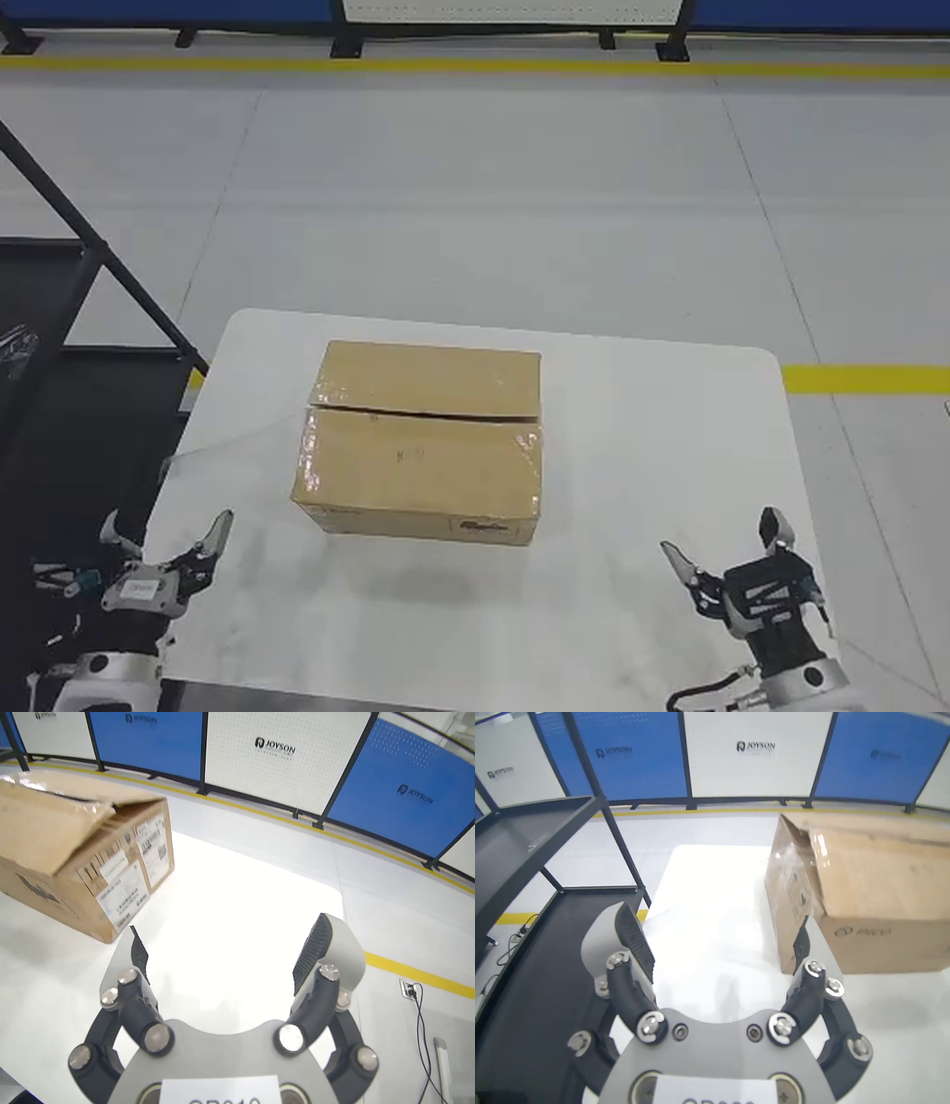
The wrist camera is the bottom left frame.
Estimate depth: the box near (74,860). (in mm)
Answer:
203 millimetres
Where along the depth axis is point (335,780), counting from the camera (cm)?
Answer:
182.2 centimetres
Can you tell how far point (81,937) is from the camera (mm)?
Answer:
304 millimetres
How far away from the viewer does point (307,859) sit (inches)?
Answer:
66.0 inches
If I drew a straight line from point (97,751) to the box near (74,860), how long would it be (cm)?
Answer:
315.1 centimetres
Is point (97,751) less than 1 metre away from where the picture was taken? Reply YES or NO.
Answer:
NO
